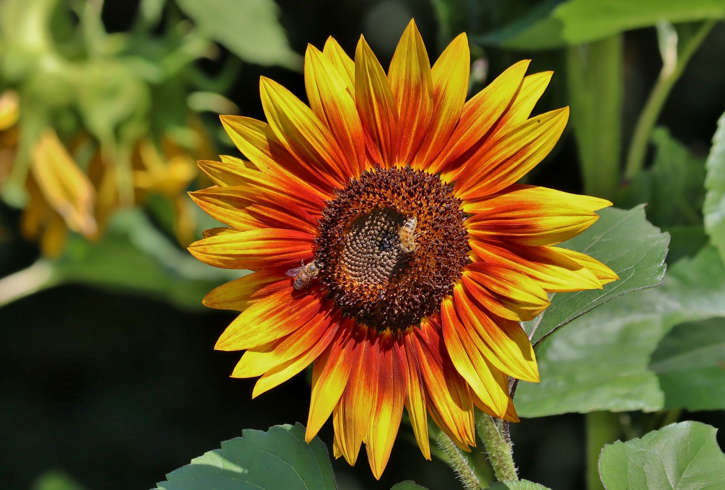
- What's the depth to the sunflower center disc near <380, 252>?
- Around 0.364 metres.
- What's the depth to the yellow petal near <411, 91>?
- Around 0.330 metres.
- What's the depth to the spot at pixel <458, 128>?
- Around 0.334 metres.
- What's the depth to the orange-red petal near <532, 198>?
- Around 0.322 metres.
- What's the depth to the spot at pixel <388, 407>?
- Around 0.334 metres.
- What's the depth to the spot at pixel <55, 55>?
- Around 0.489 metres.
